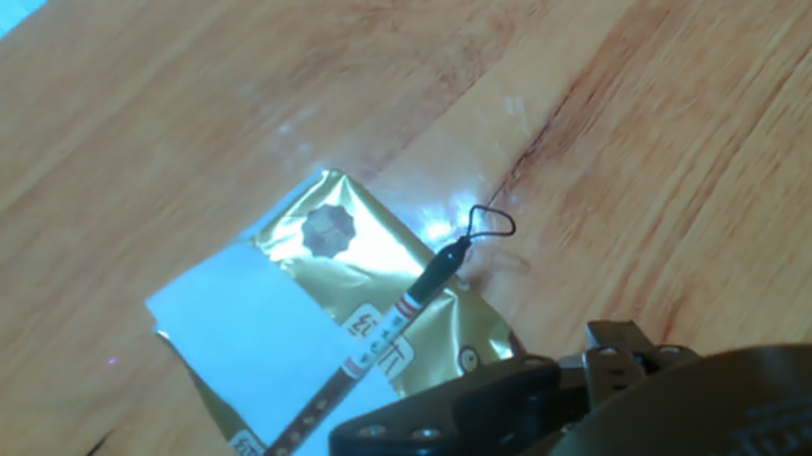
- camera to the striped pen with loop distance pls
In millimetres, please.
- The striped pen with loop sits about 248 millimeters away.
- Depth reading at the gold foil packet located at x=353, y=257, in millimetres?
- Depth: 257 millimeters.
